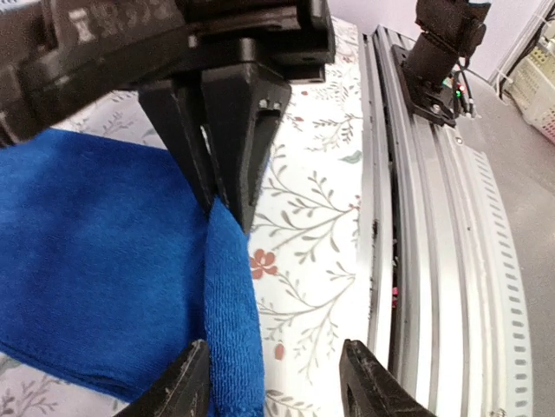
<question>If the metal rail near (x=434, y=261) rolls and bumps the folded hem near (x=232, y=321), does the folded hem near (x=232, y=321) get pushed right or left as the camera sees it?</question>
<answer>left</answer>
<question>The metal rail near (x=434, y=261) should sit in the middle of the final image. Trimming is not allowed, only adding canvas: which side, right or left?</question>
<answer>right</answer>
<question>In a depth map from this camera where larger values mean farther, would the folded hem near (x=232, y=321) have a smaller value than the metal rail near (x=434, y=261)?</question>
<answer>yes</answer>
